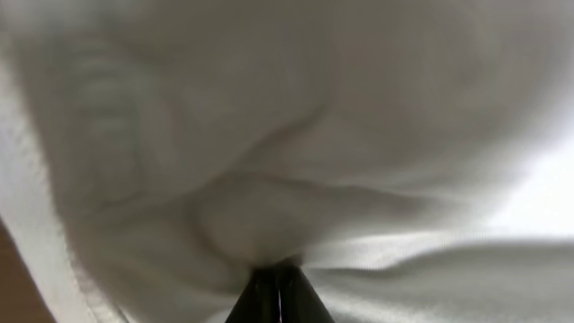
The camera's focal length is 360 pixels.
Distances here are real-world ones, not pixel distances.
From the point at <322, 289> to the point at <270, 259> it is 1.7 cm.
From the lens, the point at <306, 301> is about 7.2 cm away.
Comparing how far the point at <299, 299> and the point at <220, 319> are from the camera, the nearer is the point at <299, 299>.
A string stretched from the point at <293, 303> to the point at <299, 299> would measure 0.2 cm.
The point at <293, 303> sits 7.2 cm from the camera.
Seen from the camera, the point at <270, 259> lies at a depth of 9.7 cm.
